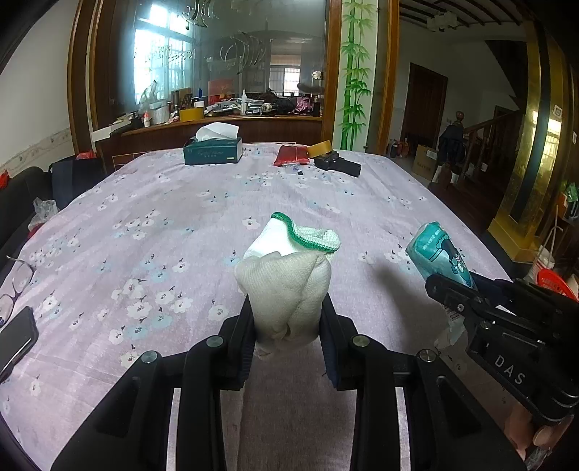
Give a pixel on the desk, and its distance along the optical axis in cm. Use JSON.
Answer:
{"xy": [181, 203], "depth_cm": 34.9}

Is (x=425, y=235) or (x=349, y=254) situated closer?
(x=425, y=235)

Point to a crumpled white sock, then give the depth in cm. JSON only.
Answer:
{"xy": [286, 286], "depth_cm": 8.8}

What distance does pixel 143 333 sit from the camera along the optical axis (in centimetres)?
15.7

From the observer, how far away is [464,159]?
2.191 meters

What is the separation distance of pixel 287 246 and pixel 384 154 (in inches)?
37.38

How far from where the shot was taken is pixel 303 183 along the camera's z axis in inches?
16.99

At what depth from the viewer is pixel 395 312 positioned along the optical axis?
0.191 metres

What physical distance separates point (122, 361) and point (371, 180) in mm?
533

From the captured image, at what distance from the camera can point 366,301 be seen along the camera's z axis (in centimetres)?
20.3

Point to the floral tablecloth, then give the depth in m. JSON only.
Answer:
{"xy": [174, 225], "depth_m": 0.296}

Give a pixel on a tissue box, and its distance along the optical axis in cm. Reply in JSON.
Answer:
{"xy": [212, 151], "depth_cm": 49.9}

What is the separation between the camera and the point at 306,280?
89 mm

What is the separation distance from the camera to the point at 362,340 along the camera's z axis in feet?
0.251

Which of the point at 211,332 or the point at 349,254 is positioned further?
the point at 349,254

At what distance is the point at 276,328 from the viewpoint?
8.6cm

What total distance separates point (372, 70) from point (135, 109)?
1266 millimetres

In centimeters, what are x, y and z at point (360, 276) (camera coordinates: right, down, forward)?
(7.8, 3.8, 23.0)

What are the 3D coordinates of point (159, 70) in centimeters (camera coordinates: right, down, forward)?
(-67.0, -88.3, 75.2)

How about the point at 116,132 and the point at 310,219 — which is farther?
the point at 116,132

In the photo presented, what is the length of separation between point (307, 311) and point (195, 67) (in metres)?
1.182
